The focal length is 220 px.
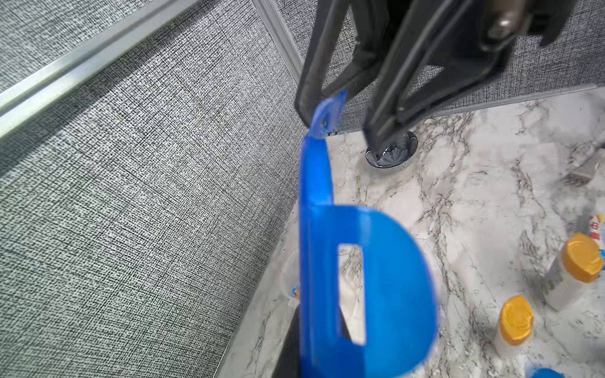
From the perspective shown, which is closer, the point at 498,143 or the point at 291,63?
the point at 498,143

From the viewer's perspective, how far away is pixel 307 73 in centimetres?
11.2

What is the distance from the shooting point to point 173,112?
425 mm

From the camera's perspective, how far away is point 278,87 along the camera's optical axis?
24.63 inches

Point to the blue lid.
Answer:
(381, 279)

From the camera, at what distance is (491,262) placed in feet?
1.055

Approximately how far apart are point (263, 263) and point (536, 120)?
65.4cm

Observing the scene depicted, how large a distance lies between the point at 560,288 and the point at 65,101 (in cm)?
65.1

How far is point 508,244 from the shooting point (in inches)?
12.74

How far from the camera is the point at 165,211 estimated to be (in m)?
0.419

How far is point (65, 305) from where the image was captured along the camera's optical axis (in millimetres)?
330

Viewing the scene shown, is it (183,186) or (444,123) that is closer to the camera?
(183,186)

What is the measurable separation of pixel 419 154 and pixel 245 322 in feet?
1.713

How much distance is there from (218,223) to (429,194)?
1.471 ft

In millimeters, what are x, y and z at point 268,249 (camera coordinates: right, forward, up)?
(-88, 581, -149)

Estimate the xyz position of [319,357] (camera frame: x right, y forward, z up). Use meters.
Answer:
(0.005, 0.060, -0.043)

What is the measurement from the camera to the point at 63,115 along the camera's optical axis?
31.7 centimetres

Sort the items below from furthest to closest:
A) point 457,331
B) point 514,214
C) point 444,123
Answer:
point 444,123
point 514,214
point 457,331
